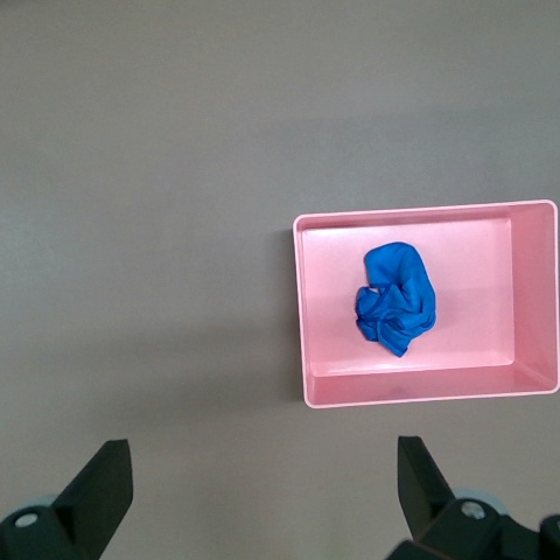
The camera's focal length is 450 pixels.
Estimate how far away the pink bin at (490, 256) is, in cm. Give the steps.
True span ≈ 33.4 cm
Edges: (299, 312), (558, 296)
Span in the image = √((558 - 299)² + (312 - 296)²) = 259 px
Distance = focal length × true span / span in the image = 450 × 33.4 / 259 = 58.0 cm
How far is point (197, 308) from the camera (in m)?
0.656
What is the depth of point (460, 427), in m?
0.663
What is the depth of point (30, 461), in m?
0.677
